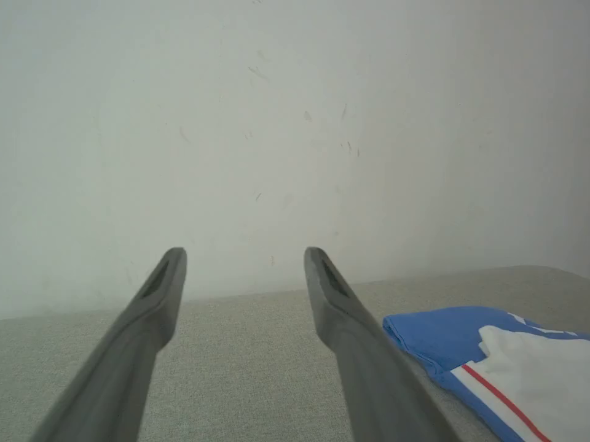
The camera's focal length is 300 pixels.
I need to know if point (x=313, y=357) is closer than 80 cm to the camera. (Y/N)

Y

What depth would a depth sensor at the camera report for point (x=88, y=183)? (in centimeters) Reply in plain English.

Its depth is about 42.9 cm.

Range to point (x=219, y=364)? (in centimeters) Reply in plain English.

It's 29.7 cm away.

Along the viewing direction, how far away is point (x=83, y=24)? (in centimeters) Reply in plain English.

Roughly 35.7 cm from the viewpoint.

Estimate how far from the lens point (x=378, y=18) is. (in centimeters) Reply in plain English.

Somewhere near 47.4 cm.

